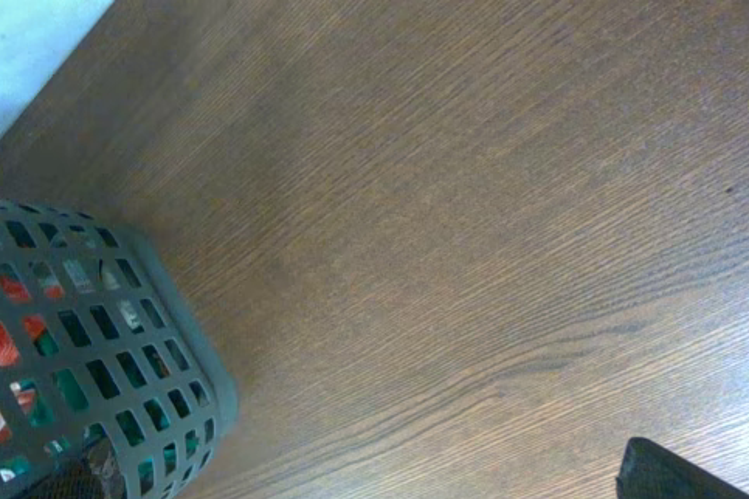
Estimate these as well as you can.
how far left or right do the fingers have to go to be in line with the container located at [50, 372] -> Left: 18.4 cm.
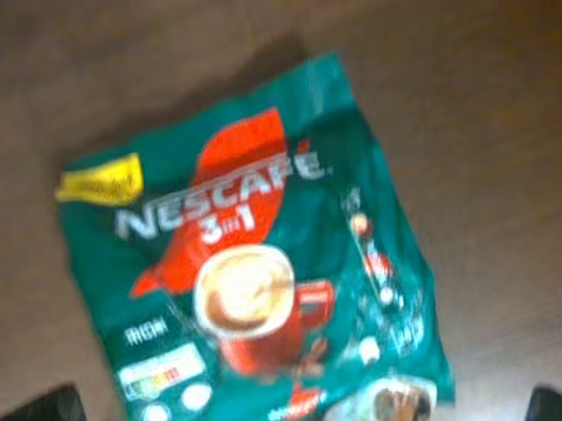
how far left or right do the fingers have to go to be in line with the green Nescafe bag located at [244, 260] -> Left: 3.6 cm.
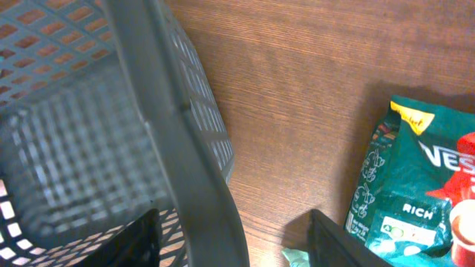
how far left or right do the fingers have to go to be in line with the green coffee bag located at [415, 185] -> Right: 18.7 cm.
